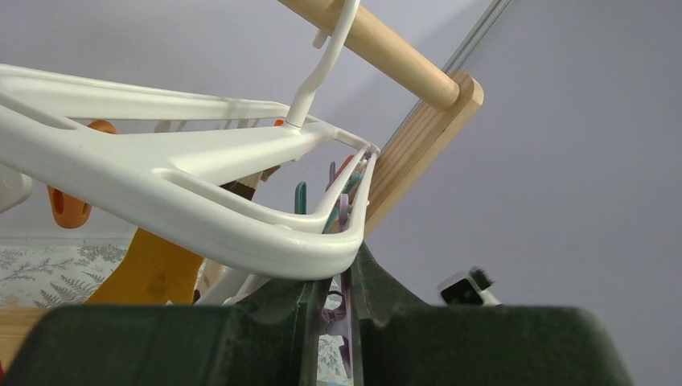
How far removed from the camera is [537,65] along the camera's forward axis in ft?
2.453

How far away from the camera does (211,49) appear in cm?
57.1

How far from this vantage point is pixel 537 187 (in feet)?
2.385

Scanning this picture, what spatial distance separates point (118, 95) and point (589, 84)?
810 millimetres

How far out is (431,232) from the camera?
0.877 metres

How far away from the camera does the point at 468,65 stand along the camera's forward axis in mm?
854

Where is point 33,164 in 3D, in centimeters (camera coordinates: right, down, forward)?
(-7.5, -0.8, 8.3)

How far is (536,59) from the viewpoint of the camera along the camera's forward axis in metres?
0.750

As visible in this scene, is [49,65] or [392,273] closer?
[49,65]

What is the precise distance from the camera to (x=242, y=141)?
6.38 inches

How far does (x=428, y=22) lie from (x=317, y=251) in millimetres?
791

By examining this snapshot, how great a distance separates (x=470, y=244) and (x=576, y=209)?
22.6 cm

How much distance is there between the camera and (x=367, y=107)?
82.1 cm

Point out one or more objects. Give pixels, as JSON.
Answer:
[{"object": "purple dangling clip", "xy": [344, 309]}]

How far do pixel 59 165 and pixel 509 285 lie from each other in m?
0.818

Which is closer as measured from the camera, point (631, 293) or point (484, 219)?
point (631, 293)

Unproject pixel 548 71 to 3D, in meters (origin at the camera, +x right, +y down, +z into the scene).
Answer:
(0.440, -0.267, 0.732)
